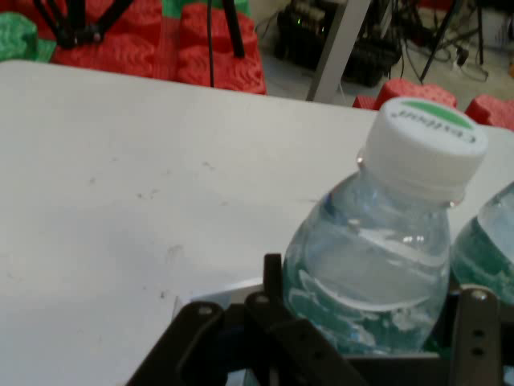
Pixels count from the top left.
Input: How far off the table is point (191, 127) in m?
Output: 0.000 m
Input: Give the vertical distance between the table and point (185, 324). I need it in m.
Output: 0.146 m
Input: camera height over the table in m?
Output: 0.259 m
